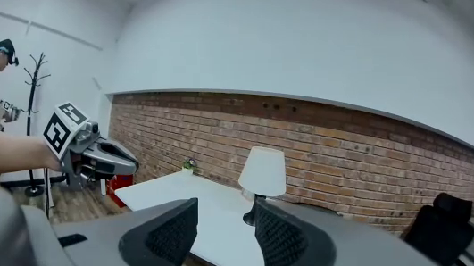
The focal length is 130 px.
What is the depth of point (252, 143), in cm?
91.6
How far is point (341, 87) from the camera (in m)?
0.599
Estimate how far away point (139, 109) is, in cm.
141.8
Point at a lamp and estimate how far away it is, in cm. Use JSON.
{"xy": [262, 172], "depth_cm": 51.4}
